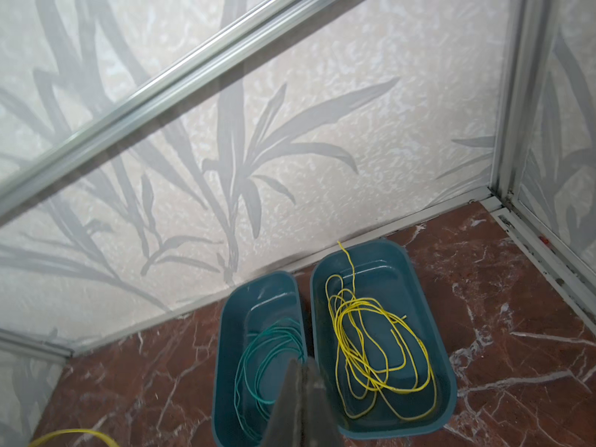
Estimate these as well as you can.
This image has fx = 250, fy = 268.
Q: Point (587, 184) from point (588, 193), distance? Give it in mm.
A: ~13 mm
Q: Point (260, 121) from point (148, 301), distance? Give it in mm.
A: ~535 mm
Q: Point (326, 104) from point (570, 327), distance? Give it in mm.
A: ~413 mm
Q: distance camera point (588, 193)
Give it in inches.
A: ~13.1 in
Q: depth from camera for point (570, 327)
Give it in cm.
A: ~31.0 cm
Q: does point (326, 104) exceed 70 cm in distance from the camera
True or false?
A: false
